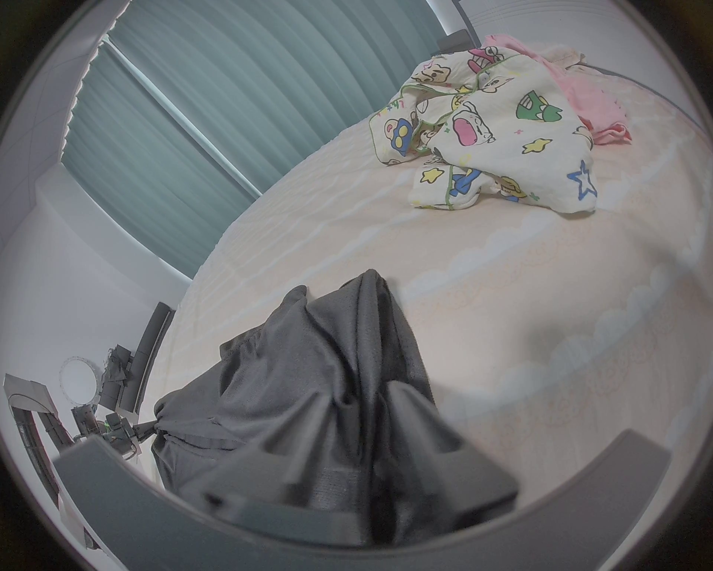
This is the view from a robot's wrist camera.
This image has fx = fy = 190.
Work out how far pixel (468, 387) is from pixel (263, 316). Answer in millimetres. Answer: About 220 millimeters apart.
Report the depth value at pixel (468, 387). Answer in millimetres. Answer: I'd estimate 81 millimeters.
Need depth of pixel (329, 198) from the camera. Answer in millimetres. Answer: Depth: 310 millimeters.
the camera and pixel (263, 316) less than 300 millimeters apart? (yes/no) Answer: yes
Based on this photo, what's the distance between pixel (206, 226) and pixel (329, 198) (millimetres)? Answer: My estimate is 1899 millimeters.
